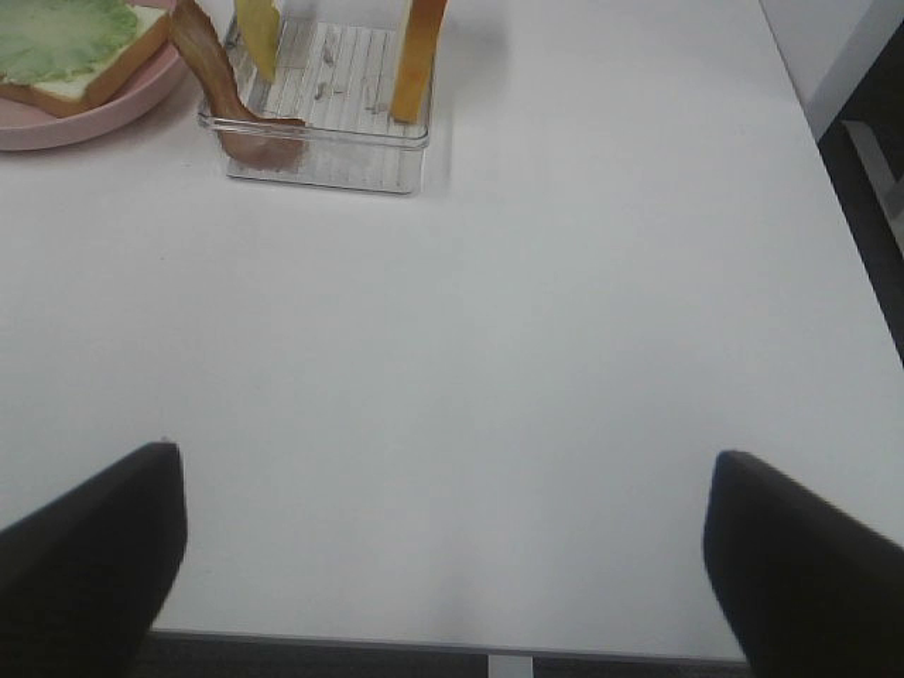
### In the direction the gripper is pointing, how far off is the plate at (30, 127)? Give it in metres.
0.325 m

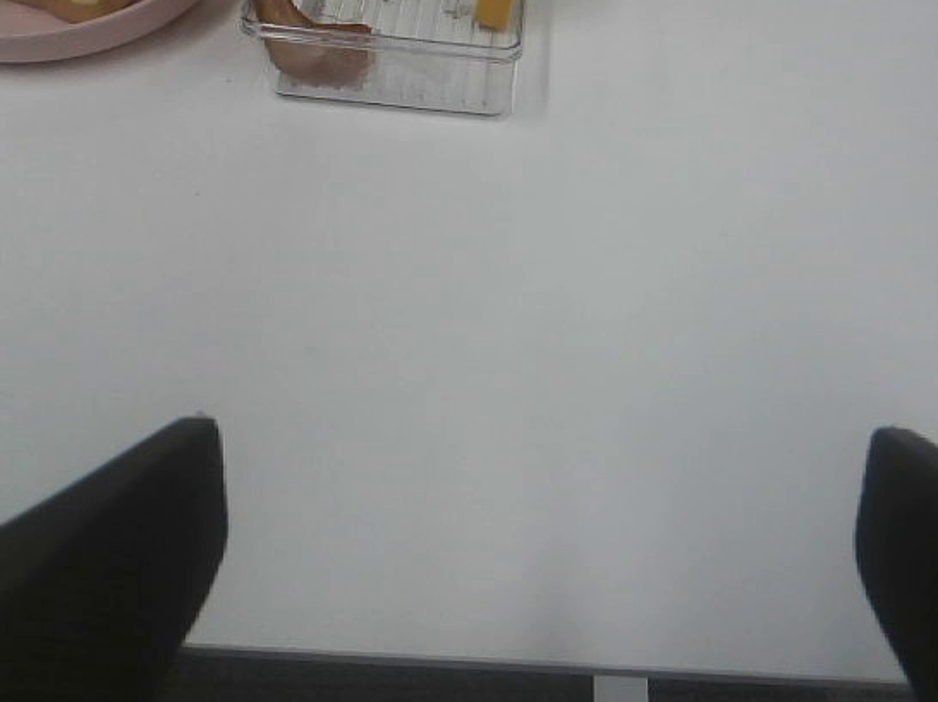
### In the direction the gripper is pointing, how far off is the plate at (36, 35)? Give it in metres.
0.325 m

